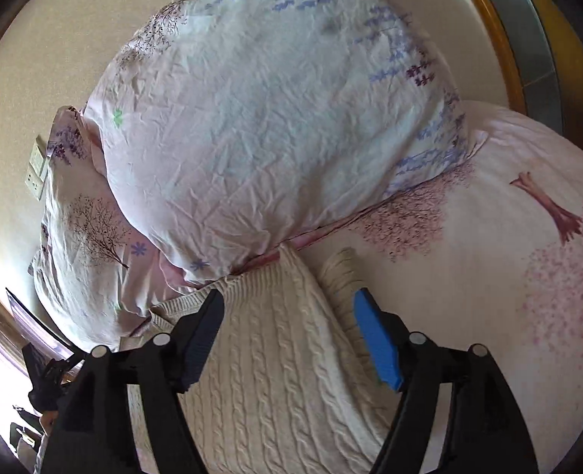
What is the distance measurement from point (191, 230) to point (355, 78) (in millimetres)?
212

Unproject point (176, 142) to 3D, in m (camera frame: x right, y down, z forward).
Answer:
(-0.103, -0.084, 0.178)

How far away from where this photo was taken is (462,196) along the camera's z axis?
0.635 feet

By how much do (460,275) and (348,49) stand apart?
0.202 m

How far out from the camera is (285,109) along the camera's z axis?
0.537 ft

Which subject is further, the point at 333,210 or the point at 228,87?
the point at 333,210

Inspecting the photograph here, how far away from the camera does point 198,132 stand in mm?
172

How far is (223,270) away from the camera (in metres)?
0.290

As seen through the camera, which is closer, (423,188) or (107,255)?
(423,188)

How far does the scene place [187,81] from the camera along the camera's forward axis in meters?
0.154

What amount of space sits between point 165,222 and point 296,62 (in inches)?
7.82

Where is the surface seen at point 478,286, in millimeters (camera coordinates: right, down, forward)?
(143, 38, 134)

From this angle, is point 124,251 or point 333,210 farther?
point 124,251

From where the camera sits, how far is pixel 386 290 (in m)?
0.187

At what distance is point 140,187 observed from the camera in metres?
0.205

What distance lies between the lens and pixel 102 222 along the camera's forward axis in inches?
10.96

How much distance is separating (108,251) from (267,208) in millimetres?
288
